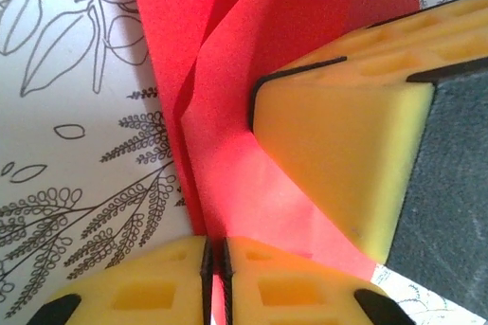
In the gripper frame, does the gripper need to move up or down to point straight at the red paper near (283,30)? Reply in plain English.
For pointing at the red paper near (283,30), the required vertical shift in the gripper's own frame is up.
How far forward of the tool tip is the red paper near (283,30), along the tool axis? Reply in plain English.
Along the tool axis, the red paper near (283,30) sits beyond the tool tip by 2.0 cm.
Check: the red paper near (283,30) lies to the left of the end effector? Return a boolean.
false
